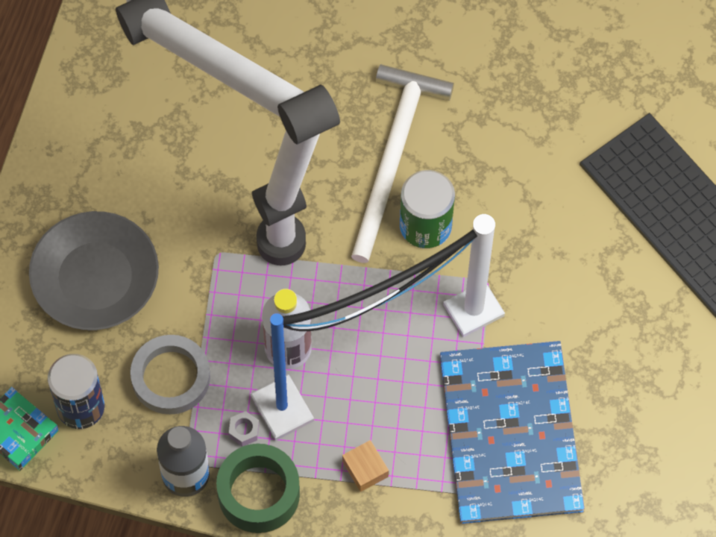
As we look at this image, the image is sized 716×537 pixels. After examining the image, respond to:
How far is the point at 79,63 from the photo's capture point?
12.301 feet

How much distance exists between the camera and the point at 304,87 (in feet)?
12.256

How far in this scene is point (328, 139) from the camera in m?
3.703

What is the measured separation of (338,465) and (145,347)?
0.311 m

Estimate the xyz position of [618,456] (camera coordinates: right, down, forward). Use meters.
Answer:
(0.355, 0.255, 3.514)

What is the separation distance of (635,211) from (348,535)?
62.2 cm

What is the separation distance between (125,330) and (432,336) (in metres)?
0.426

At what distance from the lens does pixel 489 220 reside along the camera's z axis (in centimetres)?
332.9

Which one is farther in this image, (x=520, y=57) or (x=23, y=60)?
(x=23, y=60)

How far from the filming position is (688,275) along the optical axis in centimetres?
360.6

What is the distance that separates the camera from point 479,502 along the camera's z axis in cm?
346.8

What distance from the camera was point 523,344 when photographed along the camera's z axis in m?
3.559

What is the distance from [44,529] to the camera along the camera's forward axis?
4.378m

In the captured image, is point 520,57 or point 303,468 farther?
point 520,57

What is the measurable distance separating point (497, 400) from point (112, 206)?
0.617m

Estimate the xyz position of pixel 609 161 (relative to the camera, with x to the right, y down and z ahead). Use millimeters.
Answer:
(358, -152, 3675)

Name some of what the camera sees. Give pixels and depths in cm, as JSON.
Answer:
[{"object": "book", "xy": [511, 432], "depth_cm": 350.7}, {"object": "plate", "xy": [93, 270], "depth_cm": 361.5}]

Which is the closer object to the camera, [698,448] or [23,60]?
[698,448]
